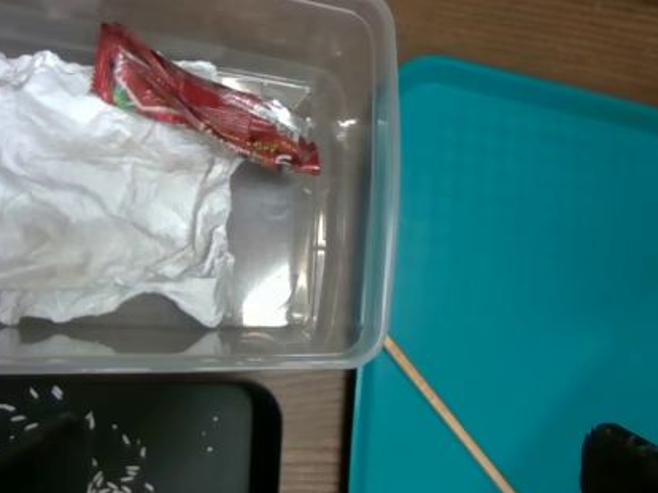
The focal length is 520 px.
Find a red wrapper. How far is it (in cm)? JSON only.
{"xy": [140, 83], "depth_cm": 28.2}
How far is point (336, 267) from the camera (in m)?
0.341
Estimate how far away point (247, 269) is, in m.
0.327
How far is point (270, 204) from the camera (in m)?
0.334
